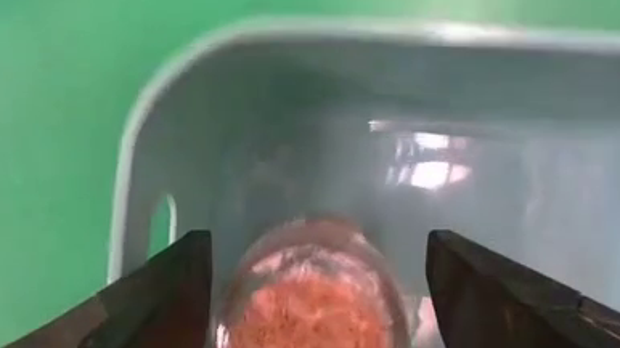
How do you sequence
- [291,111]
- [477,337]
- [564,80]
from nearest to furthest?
1. [477,337]
2. [564,80]
3. [291,111]

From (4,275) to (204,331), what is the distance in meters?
0.100

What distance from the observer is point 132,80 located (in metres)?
0.156

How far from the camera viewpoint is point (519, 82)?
117 mm

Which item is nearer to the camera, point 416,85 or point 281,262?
point 281,262

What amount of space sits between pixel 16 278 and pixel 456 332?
0.445 feet

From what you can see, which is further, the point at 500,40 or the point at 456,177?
the point at 456,177

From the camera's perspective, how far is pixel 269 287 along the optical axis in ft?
0.320

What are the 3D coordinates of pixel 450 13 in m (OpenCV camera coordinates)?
(0.041, -0.047, 0.153)

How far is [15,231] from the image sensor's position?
0.159 metres

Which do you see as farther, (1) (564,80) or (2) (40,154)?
(2) (40,154)

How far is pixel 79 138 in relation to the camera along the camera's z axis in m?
0.157

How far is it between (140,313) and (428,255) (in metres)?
0.062

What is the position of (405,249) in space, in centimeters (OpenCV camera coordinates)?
(2.7, 2.2, 15.2)

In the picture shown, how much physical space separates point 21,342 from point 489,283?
0.066 metres

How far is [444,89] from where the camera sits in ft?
0.409

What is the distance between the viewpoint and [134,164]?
0.096 m

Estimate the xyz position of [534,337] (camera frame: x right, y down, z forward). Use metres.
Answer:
(0.030, 0.022, 0.072)

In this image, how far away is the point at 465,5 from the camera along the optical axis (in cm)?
15.3

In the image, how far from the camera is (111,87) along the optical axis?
0.156 m

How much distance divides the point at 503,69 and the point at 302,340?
67 millimetres

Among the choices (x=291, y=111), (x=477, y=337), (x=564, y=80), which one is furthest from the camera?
(x=291, y=111)

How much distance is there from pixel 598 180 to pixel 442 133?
0.045 meters
